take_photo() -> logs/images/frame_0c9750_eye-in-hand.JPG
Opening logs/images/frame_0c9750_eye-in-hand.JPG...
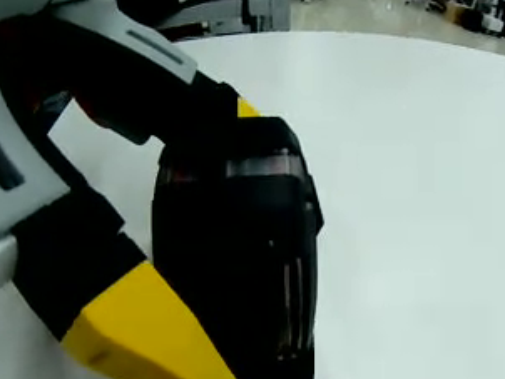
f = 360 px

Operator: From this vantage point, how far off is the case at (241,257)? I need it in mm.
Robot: 87 millimeters.
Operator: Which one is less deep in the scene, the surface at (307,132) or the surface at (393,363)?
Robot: The surface at (393,363).
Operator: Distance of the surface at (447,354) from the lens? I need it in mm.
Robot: 127 millimeters.
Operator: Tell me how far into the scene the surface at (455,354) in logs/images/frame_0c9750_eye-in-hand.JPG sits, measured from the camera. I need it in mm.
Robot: 127 millimeters.
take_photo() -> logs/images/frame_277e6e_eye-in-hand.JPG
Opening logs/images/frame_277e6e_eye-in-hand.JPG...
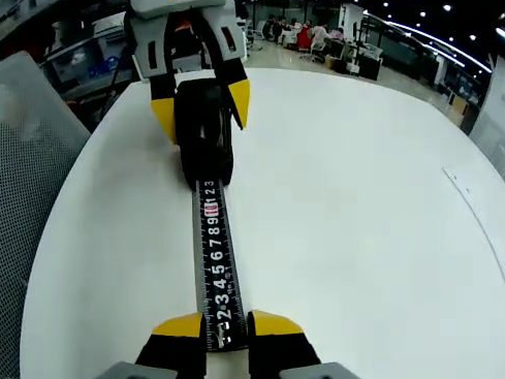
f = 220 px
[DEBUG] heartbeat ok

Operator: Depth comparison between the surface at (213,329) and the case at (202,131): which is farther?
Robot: The case at (202,131).
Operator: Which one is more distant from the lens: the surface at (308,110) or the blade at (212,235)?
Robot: The surface at (308,110).
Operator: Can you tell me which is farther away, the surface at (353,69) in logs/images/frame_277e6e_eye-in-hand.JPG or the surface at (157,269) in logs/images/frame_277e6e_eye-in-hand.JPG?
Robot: The surface at (353,69) in logs/images/frame_277e6e_eye-in-hand.JPG.
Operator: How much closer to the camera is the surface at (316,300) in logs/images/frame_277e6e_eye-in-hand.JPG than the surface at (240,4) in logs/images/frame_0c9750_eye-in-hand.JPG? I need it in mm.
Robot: 728 millimeters.
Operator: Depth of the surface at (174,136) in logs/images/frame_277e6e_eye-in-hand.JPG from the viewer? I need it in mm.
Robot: 188 millimeters.
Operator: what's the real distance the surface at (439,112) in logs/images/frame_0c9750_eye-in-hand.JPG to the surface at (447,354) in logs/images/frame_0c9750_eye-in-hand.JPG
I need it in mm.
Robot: 234 millimeters.
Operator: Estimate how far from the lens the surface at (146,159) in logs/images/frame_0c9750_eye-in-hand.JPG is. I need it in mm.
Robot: 248 millimeters.
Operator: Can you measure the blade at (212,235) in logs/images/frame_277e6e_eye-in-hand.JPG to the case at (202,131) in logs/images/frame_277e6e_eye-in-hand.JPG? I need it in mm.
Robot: 81 millimeters.
